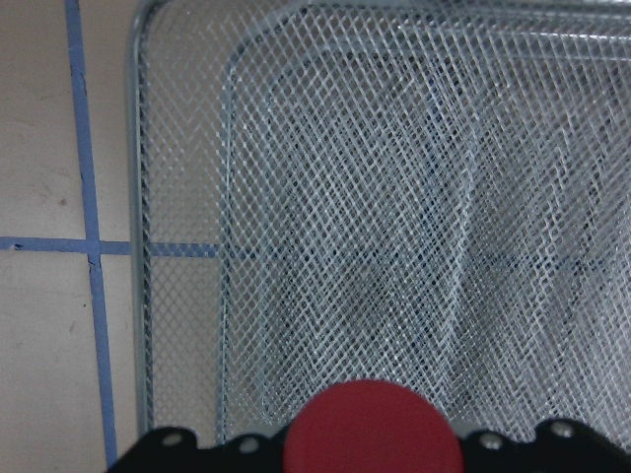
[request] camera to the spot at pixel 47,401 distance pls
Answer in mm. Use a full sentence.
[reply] The spot at pixel 47,401 is at a depth of 363 mm.
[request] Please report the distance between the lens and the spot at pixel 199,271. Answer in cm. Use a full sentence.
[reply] From where the picture was taken, the spot at pixel 199,271 is about 33.2 cm away.
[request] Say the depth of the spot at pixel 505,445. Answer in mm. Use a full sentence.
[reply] The distance from the camera to the spot at pixel 505,445 is 108 mm.
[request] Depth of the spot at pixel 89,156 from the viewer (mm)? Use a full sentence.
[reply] In camera coordinates, the spot at pixel 89,156 has a depth of 317 mm.
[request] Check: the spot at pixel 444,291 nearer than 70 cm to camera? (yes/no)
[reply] Yes.
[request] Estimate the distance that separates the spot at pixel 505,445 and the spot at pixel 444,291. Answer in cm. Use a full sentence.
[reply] Measured point to point, the spot at pixel 505,445 and the spot at pixel 444,291 are 20.9 cm apart.
